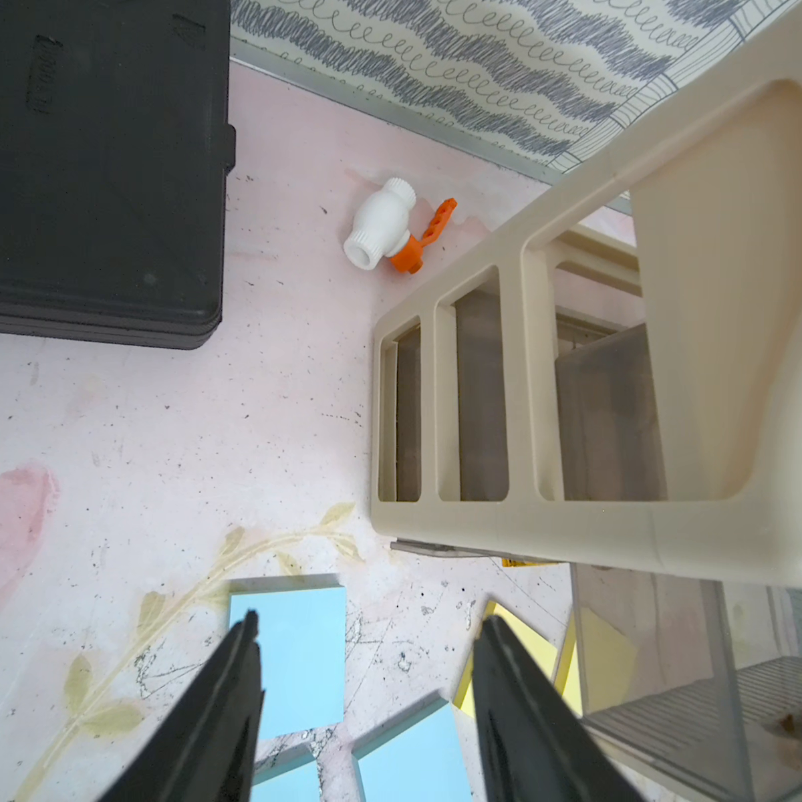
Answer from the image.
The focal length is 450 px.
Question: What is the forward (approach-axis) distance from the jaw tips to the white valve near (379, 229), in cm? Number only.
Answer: 30.9

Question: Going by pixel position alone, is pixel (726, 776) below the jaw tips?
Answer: yes

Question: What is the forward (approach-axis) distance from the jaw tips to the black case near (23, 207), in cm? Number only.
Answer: 16.9

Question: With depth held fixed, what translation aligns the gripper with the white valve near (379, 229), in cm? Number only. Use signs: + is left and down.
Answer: (-0.9, -3.3)

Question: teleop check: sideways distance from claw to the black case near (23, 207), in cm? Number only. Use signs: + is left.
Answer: 16.7

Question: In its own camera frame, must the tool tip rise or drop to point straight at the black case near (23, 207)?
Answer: up

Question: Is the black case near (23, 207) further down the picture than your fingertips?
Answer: no

